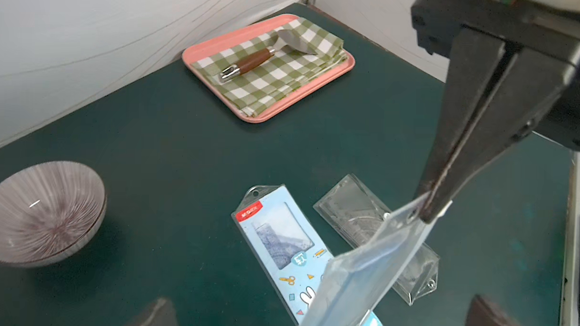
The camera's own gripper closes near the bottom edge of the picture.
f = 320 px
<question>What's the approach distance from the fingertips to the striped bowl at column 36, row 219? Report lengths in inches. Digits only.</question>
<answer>8.5</answer>
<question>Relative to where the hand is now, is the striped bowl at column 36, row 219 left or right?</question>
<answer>left</answer>
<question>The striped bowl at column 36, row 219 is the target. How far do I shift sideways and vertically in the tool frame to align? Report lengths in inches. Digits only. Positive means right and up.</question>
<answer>[-12.3, -5.9]</answer>
